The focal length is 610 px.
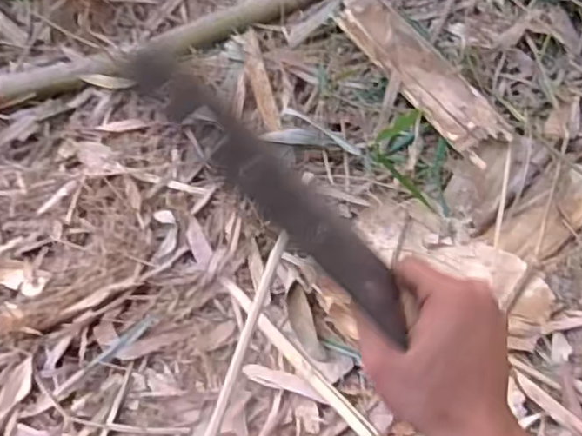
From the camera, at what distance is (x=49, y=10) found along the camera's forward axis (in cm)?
144.2

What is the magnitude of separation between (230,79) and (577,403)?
0.865 m

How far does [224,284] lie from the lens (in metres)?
1.083

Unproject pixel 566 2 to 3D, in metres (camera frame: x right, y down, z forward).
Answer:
(0.537, -0.420, 1.083)

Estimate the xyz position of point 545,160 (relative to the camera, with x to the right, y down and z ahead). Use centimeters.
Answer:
(44.6, -10.0, 100.0)

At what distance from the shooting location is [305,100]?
1.197 metres

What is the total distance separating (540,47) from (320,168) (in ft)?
1.581

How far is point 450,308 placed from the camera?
0.344 m

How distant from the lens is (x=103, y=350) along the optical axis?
1067mm

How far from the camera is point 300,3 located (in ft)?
4.292

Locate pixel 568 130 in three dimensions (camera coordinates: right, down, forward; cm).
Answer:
(48.4, -15.1, 98.5)

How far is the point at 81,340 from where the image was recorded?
1.078 m

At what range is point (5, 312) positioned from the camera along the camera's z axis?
3.707 ft

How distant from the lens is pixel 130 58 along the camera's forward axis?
1375mm

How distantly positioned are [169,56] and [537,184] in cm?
79.7
